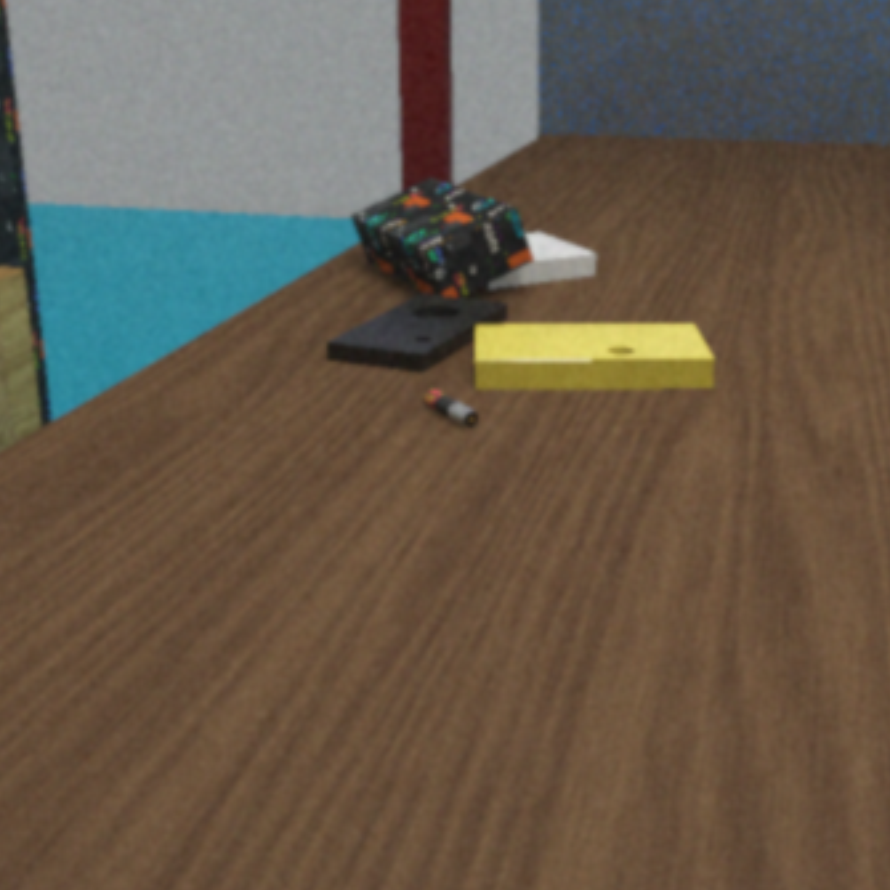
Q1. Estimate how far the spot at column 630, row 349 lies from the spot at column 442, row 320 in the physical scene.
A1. 6 inches.

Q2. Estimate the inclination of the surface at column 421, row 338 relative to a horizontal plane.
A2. 2°.

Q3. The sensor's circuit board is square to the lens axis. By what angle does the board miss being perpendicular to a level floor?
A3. 21°.

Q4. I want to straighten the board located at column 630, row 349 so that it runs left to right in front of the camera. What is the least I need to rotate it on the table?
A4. 2°.

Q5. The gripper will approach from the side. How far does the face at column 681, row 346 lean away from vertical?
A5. 89°.

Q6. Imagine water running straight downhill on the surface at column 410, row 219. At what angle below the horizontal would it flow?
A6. 20°.

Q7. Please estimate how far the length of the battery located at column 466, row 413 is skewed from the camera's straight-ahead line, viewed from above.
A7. 31°.

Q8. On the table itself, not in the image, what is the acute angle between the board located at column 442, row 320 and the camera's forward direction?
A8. 26°.

